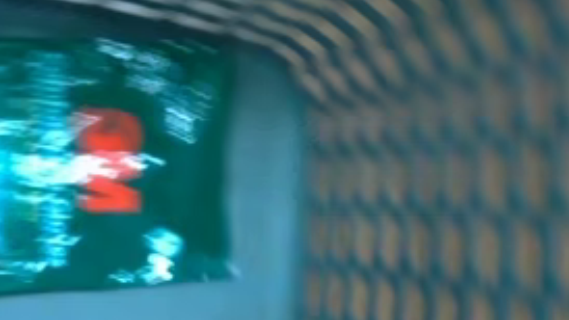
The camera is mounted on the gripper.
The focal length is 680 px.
camera-to-point at x=225, y=285 distance: 0.42 metres
more distant of the point at x=414, y=246 / the point at x=227, y=281: the point at x=227, y=281
depth order the point at x=11, y=208 vs the point at x=489, y=40 - farther: the point at x=11, y=208
the point at x=391, y=48 z distance from camera: 0.33 metres
range to the point at x=86, y=9: 0.38 metres
distance from the point at x=11, y=208 to the point at x=227, y=281: 0.13 metres
